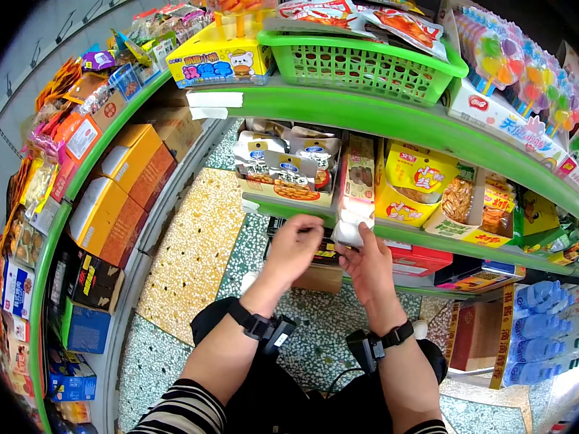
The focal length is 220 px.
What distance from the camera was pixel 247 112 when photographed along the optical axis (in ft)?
0.81

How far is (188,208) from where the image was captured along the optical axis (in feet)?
3.32

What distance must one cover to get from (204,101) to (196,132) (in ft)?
2.85

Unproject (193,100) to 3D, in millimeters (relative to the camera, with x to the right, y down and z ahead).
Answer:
(-121, -144, 231)

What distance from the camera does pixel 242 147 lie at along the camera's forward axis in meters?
0.37

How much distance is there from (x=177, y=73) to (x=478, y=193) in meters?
0.55

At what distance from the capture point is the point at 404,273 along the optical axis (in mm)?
616

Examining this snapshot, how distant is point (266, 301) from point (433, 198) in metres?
0.31

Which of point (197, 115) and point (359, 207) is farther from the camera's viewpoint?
point (359, 207)

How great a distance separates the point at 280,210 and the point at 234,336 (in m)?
0.27

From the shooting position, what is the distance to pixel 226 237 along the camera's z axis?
94.2 centimetres

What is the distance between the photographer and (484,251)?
38.2 centimetres

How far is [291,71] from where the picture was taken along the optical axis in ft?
0.61

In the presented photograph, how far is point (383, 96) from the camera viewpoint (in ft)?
0.59

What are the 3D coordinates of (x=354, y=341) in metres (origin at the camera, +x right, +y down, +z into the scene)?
(0.088, 0.174, 0.267)

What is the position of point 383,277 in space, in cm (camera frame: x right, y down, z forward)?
(13.5, 8.8, 29.5)

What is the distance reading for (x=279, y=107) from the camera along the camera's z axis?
0.768 feet

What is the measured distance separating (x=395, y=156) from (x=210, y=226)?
2.832ft

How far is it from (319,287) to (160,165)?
2.752 ft
